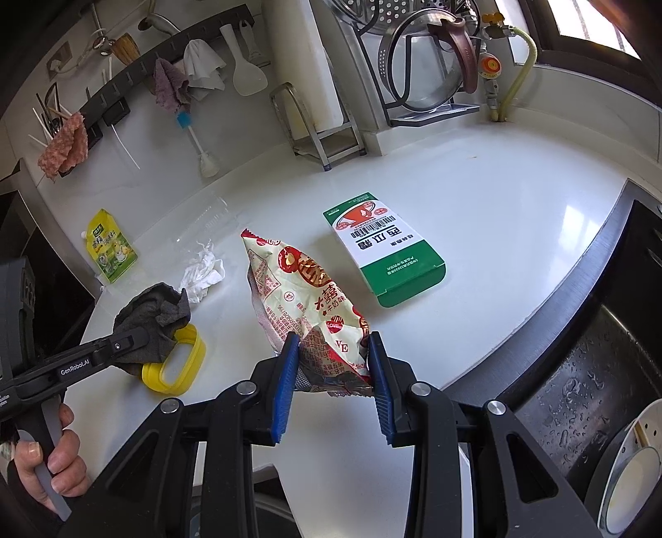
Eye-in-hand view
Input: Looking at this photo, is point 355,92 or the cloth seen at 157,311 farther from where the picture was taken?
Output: Point 355,92.
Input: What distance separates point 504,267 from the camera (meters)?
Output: 0.156 m.
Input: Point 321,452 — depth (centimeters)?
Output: 11.7 cm.
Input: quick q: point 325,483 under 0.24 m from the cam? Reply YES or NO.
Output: YES.
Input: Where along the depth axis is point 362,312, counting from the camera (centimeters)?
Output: 17.7 cm.
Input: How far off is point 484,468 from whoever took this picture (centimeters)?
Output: 4.8 cm.
